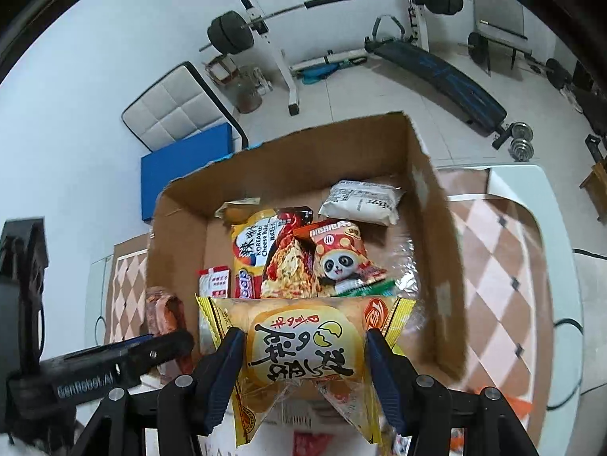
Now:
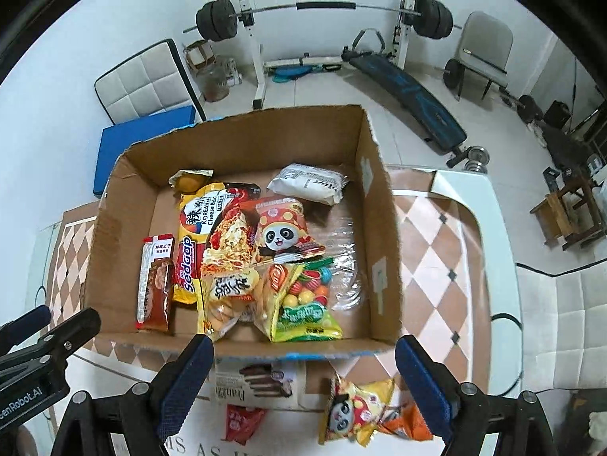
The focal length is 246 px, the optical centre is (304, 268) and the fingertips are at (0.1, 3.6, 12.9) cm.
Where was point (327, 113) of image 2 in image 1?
[369, 126]
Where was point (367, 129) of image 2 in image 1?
[414, 139]
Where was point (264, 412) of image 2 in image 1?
[329, 438]
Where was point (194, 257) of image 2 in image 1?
[252, 290]
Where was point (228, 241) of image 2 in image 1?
[285, 272]
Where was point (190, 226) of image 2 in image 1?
[244, 258]
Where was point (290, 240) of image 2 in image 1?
[350, 267]
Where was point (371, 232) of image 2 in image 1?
[432, 250]
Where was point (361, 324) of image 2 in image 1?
[426, 348]
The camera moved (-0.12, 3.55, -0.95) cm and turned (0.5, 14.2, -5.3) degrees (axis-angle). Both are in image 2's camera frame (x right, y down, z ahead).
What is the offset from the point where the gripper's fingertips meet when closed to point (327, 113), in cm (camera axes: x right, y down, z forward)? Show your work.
In image 1: (369, 126)
Lens distortion: too large to triangulate
Estimated depth ~ 25.1 cm
Right of the camera ~ 2.8 cm
Down from the camera ~ -18.6 cm
From the fingertips = (right, down, depth) - fingertips = (2.8, -18.6, 25.1) - (0.1, 3.6, 12.9) = (2.7, -22.2, 12.2) cm
Between the fingers? no
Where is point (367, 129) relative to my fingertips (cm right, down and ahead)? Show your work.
In image 1: (414, 139)
Lens distortion: too large to triangulate
Estimated depth ~ 24.0 cm
Right of the camera ~ 7.2 cm
Down from the camera ~ -15.8 cm
From the fingertips = (right, down, depth) - fingertips = (7.2, -15.8, 24.0) - (0.1, 3.6, 12.9) = (7.1, -19.4, 11.1) cm
Between the fingers? no
